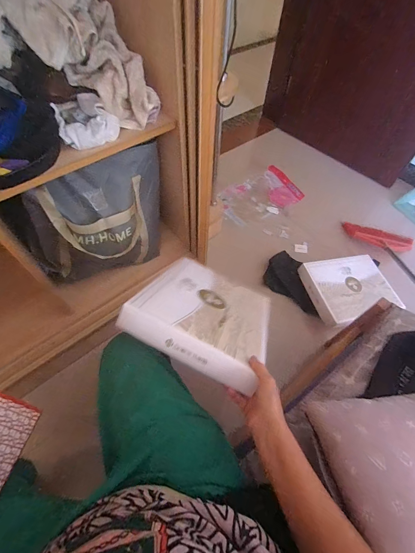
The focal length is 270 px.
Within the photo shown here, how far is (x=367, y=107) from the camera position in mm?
1636

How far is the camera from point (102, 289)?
3.389 ft

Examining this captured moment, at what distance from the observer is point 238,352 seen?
0.504m

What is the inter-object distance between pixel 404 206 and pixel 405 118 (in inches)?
18.74

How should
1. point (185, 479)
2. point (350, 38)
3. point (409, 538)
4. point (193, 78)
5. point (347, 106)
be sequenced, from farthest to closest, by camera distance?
point (347, 106)
point (350, 38)
point (193, 78)
point (185, 479)
point (409, 538)

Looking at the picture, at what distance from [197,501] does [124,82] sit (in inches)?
31.76

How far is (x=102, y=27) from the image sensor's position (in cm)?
63.6

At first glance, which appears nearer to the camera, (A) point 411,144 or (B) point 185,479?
(B) point 185,479

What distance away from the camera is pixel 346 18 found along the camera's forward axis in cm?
149.3

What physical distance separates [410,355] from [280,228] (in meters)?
0.941

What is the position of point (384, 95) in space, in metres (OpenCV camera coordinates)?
(1.011, -1.032, 1.545)

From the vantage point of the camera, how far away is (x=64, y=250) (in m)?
0.914

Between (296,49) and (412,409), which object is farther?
(296,49)

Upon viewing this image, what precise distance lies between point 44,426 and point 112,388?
71.8cm

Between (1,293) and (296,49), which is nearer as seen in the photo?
(1,293)

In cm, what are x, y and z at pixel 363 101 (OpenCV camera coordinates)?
(94.5, -106.4, 164.3)

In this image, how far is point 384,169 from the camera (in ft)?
5.437

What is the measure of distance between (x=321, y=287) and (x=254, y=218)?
51.8cm

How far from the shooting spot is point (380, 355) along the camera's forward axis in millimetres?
581

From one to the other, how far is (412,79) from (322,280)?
124.3cm

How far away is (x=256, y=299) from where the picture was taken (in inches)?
28.91

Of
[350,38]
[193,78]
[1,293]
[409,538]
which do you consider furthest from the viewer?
[350,38]

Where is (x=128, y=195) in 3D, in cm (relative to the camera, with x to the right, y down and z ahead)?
(-23.8, -24.5, 81.2)
